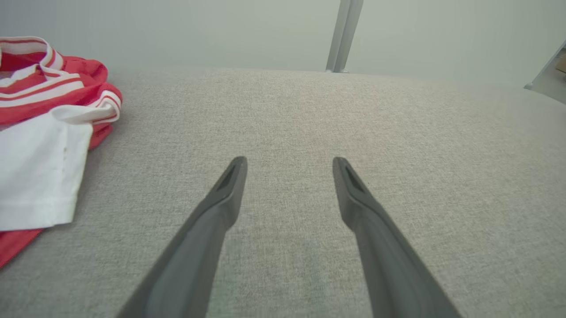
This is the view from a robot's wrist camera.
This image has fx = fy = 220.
depth at the point at x=346, y=271 - 129 mm
depth at the point at x=144, y=90 - 243 mm
depth at the point at x=275, y=226 - 144 mm
